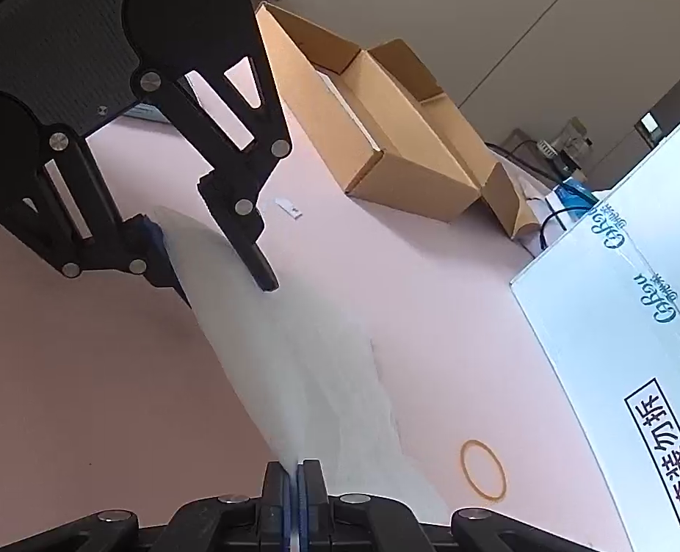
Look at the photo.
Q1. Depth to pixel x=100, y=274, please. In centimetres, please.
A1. ~24.7 cm.

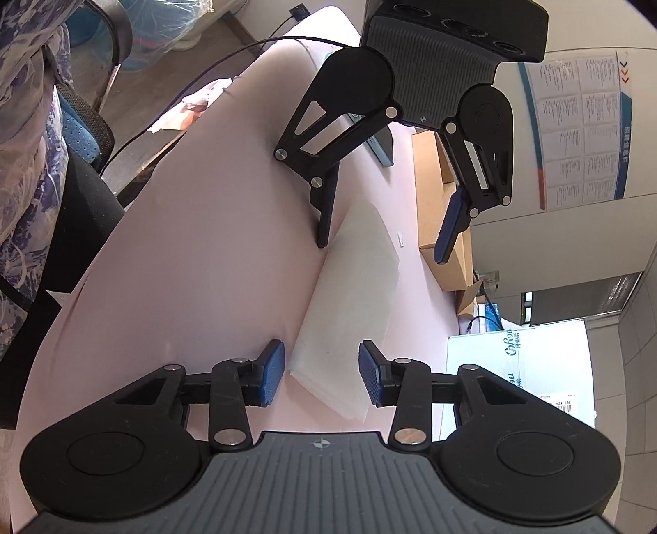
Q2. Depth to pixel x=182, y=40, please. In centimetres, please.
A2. ~89.5 cm.

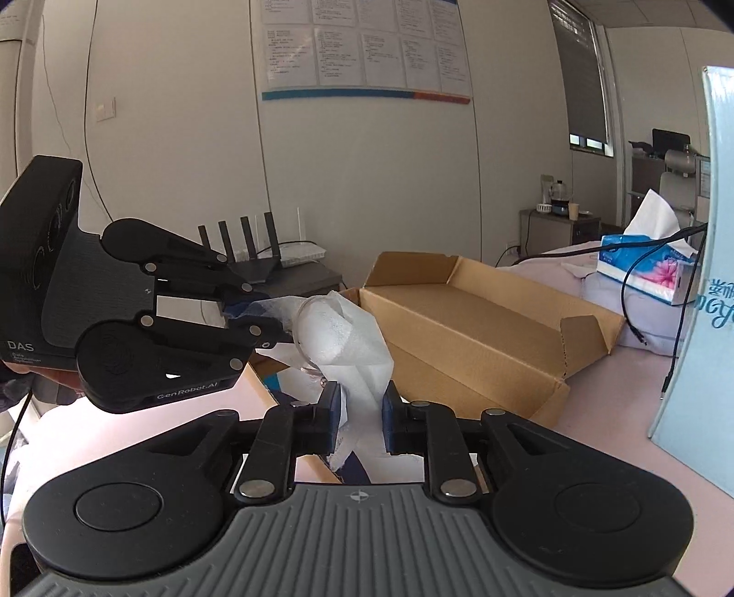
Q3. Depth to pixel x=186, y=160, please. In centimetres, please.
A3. ~111.0 cm.

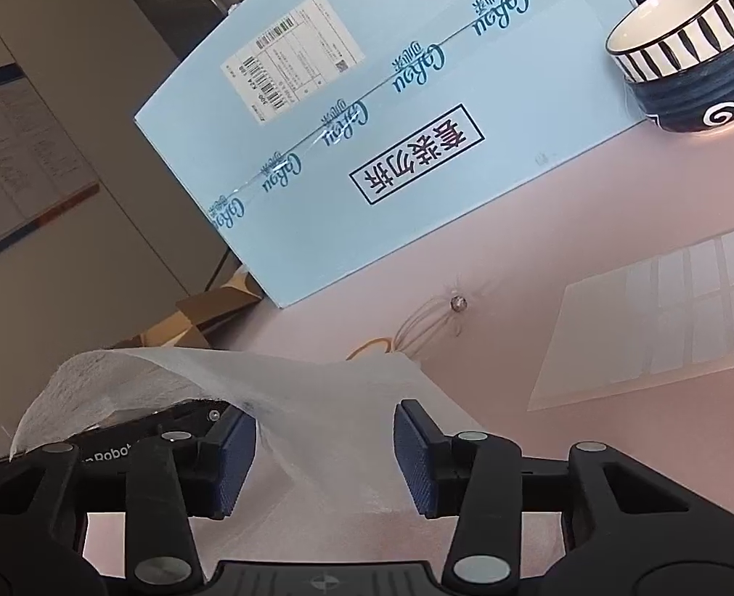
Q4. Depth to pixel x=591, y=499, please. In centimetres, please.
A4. ~7.3 cm.

